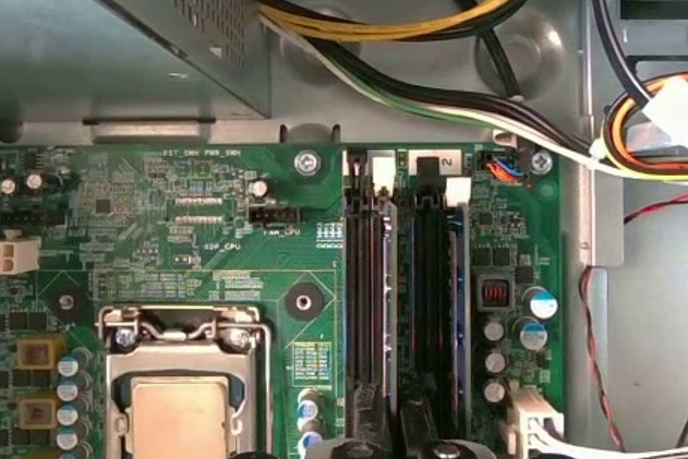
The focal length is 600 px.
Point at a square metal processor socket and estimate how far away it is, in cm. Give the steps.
Location: (179, 413)
Opposite edges: (129, 430), (227, 430)
Size in pixels = 227 − 129 = 98 px
Physical size ≈ 3.0 cm
Depth = focal length × physical size ÷ size in pixels = 600 × 3.0 ÷ 98 = 18.4 cm
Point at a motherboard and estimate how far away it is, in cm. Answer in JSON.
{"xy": [89, 305], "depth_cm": 18.6}
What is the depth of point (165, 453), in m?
0.179
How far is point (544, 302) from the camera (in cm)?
17.6
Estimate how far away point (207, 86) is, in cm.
13.3
